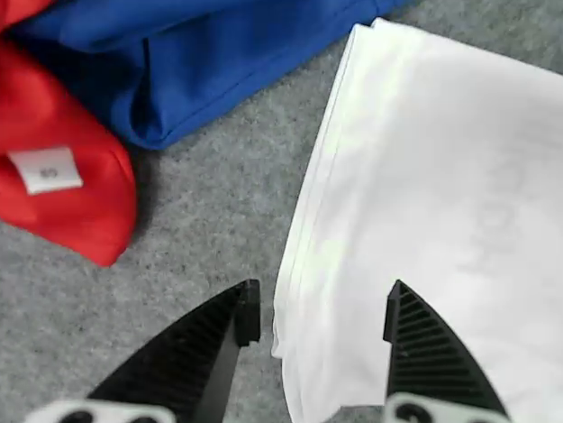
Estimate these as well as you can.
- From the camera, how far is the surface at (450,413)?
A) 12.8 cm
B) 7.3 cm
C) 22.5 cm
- B
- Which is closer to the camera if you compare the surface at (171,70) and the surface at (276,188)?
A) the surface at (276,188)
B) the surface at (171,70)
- B
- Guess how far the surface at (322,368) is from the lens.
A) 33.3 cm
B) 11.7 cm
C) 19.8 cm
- C
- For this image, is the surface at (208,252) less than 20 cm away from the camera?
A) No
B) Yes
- B
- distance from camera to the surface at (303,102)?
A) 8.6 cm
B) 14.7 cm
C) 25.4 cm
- B
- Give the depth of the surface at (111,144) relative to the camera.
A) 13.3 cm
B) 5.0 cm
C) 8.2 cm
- A
